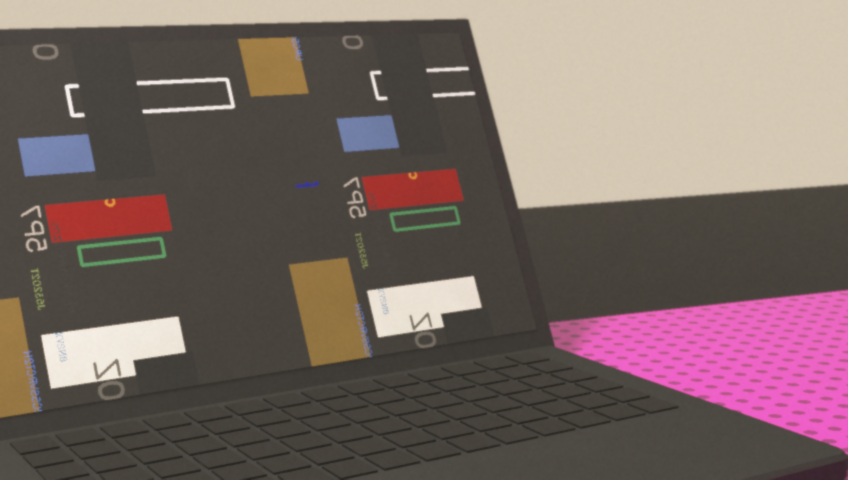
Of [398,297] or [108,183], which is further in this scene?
[398,297]

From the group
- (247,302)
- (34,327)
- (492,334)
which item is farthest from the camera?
(492,334)

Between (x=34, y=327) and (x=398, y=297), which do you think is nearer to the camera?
(x=34, y=327)

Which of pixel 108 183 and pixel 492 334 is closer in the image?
pixel 108 183

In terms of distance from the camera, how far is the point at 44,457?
54.8cm

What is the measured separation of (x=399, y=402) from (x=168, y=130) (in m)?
0.17

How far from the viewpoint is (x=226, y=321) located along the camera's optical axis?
0.64 meters

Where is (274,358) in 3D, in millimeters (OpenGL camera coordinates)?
(-69, -55, -641)

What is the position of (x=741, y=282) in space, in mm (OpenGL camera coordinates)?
(890, -119, -3868)

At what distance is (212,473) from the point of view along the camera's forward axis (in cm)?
53.1

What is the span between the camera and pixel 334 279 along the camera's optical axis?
668 mm

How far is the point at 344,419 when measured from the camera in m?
0.60

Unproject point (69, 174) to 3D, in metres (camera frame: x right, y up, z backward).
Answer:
(-0.159, 0.029, -0.621)

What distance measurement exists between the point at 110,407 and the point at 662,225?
4319 millimetres

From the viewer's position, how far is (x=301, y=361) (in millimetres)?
647

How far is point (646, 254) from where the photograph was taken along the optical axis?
14.063ft

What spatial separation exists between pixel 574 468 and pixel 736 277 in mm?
3503

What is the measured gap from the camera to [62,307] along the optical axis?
0.60m

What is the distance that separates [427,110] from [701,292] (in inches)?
122.89

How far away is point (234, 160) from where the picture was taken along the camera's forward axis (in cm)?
66.2

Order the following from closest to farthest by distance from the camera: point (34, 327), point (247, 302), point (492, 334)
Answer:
point (34, 327), point (247, 302), point (492, 334)

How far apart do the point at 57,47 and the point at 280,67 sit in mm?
111

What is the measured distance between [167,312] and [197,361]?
0.03 meters
